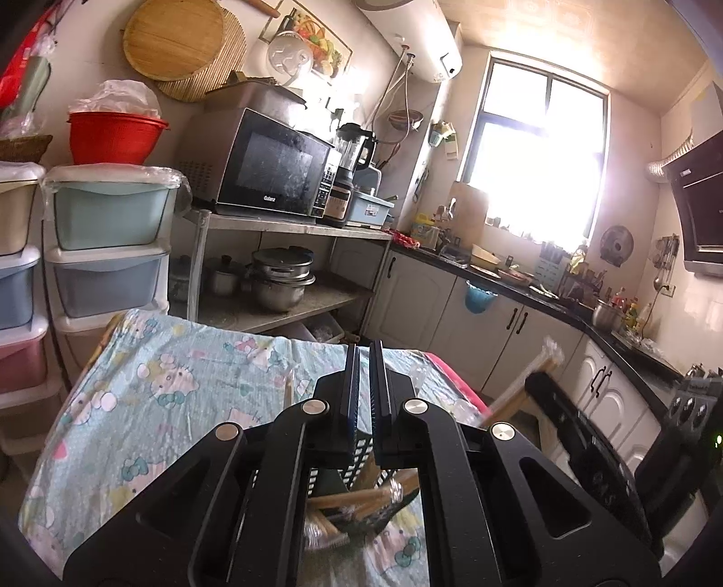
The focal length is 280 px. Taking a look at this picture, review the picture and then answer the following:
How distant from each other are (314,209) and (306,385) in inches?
25.98

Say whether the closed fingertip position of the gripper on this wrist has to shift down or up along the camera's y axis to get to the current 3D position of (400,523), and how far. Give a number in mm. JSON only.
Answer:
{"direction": "down", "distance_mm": 248}

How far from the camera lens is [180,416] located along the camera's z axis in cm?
29.7

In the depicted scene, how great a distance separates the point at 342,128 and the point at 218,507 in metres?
1.19

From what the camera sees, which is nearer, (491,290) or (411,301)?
(491,290)

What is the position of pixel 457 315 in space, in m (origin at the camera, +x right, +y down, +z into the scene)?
(0.527, 0.151, 1.460)

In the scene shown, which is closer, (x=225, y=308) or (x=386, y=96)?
(x=225, y=308)

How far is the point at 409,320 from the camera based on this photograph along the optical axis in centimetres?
159.2

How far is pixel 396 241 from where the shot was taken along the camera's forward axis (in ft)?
5.08

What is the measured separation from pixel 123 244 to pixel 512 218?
2171mm

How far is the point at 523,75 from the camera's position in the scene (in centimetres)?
156.8

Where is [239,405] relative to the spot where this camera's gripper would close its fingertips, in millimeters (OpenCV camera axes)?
(-183, 142, 235)

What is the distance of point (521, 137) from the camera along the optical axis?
1694 millimetres

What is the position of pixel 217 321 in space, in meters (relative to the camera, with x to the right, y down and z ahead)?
(-0.455, 0.107, 0.801)

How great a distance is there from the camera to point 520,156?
1724mm

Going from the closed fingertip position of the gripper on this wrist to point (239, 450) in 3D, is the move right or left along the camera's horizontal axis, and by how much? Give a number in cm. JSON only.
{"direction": "left", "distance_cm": 3.1}

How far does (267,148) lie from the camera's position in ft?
2.15

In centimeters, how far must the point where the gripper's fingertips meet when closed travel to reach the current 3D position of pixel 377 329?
157.6

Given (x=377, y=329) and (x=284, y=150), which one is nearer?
(x=284, y=150)

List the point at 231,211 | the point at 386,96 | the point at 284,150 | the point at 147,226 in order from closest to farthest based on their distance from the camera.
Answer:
the point at 147,226
the point at 231,211
the point at 284,150
the point at 386,96

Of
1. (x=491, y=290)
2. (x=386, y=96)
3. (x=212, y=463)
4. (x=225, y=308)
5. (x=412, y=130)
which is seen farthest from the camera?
(x=412, y=130)

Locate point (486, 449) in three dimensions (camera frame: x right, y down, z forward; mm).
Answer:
(35, 45, 63)

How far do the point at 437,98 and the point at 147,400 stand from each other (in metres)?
2.15

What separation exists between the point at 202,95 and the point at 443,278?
4.617ft

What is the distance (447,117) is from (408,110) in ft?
1.53

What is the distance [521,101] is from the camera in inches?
64.42

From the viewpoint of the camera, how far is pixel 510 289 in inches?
51.55
